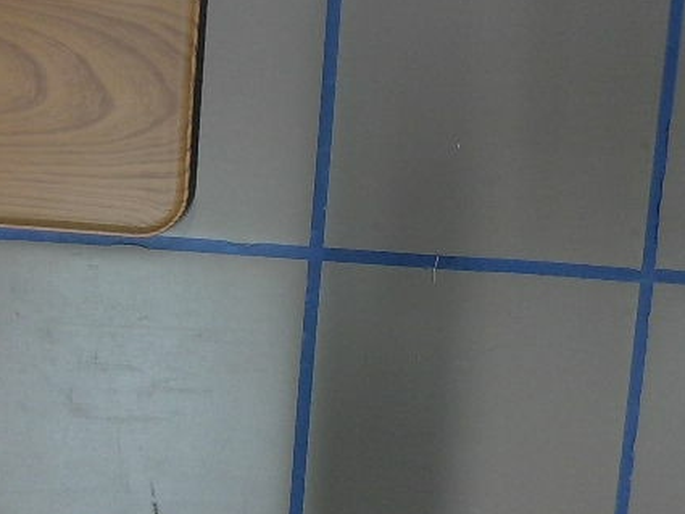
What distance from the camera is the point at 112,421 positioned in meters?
0.530

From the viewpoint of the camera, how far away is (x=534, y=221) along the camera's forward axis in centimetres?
55.1

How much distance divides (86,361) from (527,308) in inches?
12.71

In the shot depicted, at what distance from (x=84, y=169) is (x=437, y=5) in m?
0.276

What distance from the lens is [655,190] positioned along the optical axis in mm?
558

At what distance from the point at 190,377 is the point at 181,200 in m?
0.129

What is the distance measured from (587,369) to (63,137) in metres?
0.414

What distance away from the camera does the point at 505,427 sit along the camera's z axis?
1.825 ft

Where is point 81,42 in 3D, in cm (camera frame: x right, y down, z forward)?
(-18.3, -15.1, 51.4)

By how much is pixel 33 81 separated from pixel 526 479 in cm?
45.8

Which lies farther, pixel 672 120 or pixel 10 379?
pixel 672 120

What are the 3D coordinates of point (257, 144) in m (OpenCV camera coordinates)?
(-0.061, -0.080, 0.530)

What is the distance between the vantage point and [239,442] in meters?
0.539

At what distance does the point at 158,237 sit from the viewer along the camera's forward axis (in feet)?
1.728

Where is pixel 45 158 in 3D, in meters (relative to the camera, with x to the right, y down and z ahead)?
(-0.210, -0.070, 0.516)

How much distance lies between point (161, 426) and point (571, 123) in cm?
36.8

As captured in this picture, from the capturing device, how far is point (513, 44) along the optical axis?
21.40 inches

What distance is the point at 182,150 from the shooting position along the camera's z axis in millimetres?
524

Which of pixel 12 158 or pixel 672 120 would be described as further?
pixel 672 120

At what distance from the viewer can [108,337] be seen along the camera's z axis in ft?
1.728
